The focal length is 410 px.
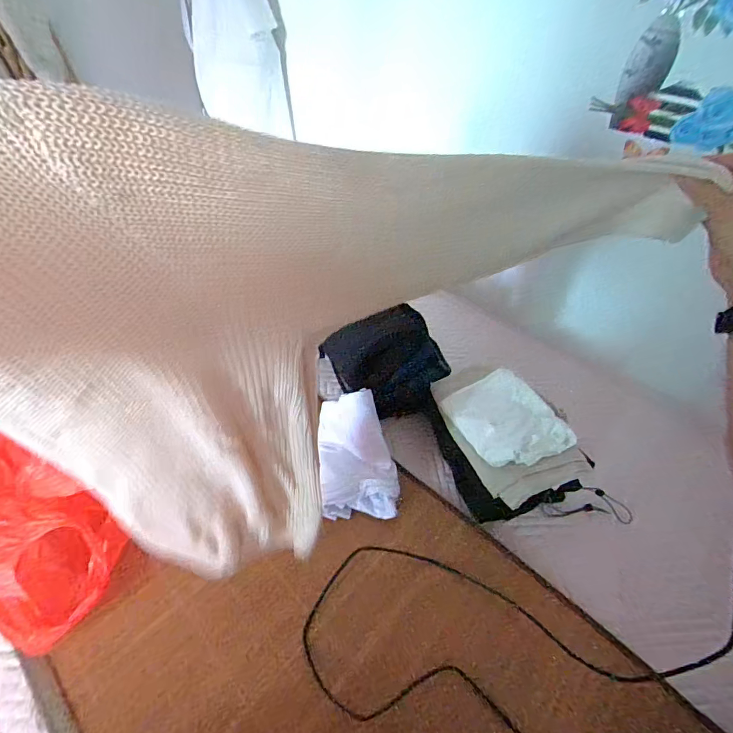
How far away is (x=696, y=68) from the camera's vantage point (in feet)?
2.153

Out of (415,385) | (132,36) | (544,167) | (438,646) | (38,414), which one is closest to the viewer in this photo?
(38,414)

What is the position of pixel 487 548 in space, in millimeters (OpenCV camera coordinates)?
(194, 293, 673)

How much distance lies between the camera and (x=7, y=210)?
194 mm

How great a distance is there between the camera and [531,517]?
0.758 metres

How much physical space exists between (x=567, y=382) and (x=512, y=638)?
27.07 inches

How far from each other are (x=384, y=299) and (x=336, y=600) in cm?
47.8

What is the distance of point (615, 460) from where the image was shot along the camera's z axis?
3.388 feet

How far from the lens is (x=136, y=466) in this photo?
0.356 meters

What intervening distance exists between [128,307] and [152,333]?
2.4cm

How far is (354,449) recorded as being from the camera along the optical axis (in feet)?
2.511

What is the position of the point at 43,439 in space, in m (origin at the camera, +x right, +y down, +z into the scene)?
(-0.238, 0.054, 0.303)

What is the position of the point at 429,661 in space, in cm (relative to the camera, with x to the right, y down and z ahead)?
(8.8, 41.1, 58.5)

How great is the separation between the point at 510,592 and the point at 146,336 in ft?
2.014

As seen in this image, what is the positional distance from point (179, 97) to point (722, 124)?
143.0 centimetres

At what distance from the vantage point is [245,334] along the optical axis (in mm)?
305

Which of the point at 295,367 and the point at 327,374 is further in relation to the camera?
the point at 327,374

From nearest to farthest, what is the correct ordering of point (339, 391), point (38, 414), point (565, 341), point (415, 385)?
point (38, 414) < point (415, 385) < point (339, 391) < point (565, 341)

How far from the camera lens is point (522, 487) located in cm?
68.3

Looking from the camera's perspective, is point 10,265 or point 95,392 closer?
point 10,265

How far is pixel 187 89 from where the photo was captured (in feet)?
4.258

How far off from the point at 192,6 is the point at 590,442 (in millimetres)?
1649

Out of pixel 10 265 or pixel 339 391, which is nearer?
pixel 10 265
